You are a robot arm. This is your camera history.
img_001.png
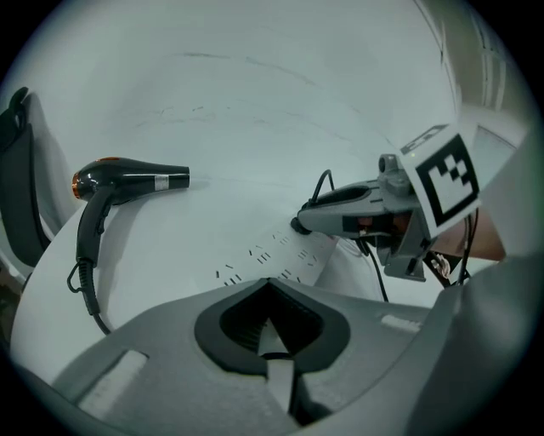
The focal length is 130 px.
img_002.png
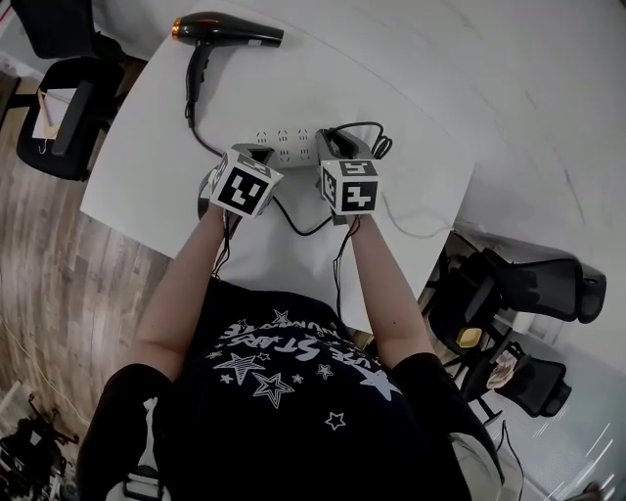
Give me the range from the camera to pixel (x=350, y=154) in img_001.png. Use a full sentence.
Pixel (x=350, y=154) in img_001.png has a depth from the camera of 41.0 cm.
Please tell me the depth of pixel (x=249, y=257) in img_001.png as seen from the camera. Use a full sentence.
The depth at pixel (x=249, y=257) in img_001.png is 13.8 cm.
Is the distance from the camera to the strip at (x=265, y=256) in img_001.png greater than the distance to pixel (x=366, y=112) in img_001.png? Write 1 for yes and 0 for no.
0
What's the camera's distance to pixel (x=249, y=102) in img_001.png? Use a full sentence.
From the lens, pixel (x=249, y=102) in img_001.png is about 24.3 cm away.
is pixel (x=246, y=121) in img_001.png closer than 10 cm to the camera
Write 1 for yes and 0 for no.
0
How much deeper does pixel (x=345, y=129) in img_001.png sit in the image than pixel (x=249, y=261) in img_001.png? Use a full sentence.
The distance from the camera to pixel (x=345, y=129) in img_001.png exceeds that to pixel (x=249, y=261) in img_001.png by 21.2 cm.
